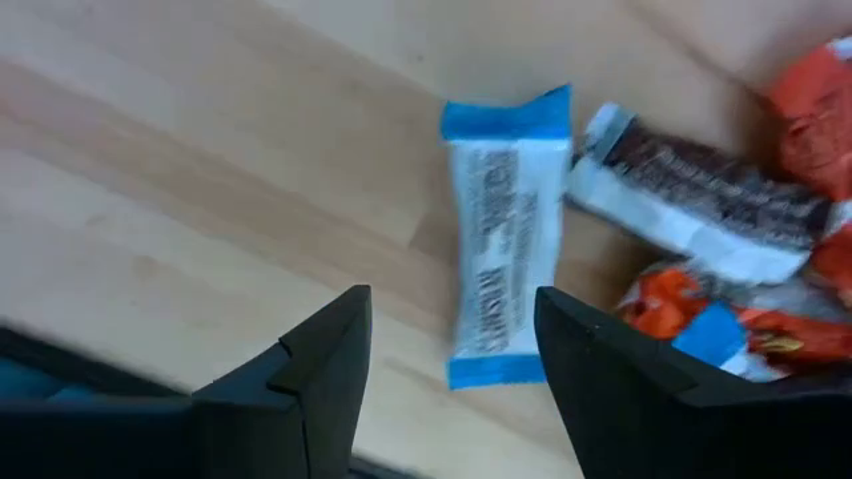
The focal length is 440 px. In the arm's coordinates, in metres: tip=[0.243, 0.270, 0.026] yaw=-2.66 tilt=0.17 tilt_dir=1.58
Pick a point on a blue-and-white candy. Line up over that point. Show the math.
Blue-and-white candy: at (499, 273)
Going straight down, the gripper lands at: (466, 269)
Offset right in the picture ≈ 0.009 m
Offset up in the picture ≈ 0.000 m
Picture right, in the arm's axes = (cos(yaw), sin(yaw)) = (cos(-2.66), sin(-2.66)) = (-0.886, -0.463)
Picture up, in the arm's axes = (-sin(yaw), cos(yaw)) = (0.463, -0.886)
Move = offset right × picture right + offset up × picture up = 0.009 × (-0.886, -0.463) + 0.000 × (0.463, -0.886) = (-0.008, -0.004) m
Goal = tip + move = (0.243, 0.270) + (-0.008, -0.004) = (0.235, 0.266) m
Distance to move = √((-0.008)² + (-0.004)²) = 0.009 m
Lined up already (within 0.02 m)? 0.009 < 0.02, so yes
